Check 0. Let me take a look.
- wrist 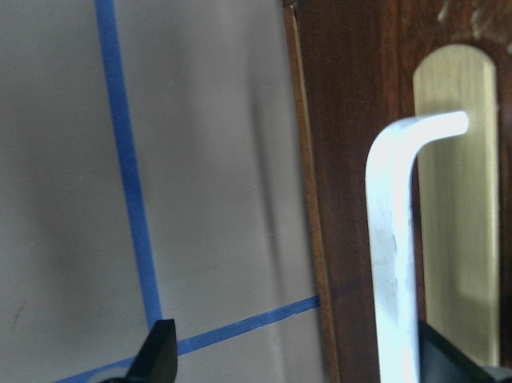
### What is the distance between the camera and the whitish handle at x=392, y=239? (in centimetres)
12.6

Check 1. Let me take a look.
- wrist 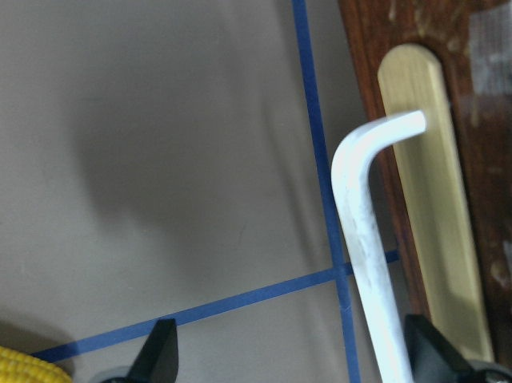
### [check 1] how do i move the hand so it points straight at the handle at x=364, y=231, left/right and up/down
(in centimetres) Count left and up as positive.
[-2.5, +4.7]

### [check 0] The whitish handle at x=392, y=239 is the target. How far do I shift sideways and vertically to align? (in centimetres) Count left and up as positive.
[-3.3, +4.5]

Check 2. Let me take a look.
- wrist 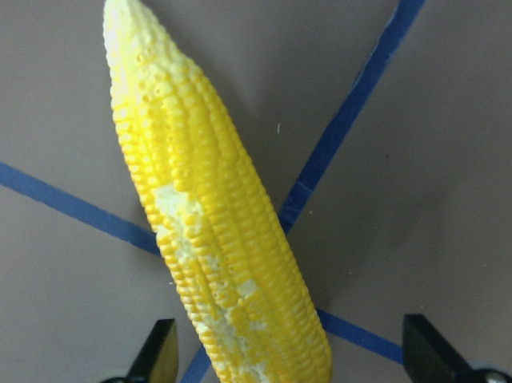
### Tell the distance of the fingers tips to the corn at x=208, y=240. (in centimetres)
5.2

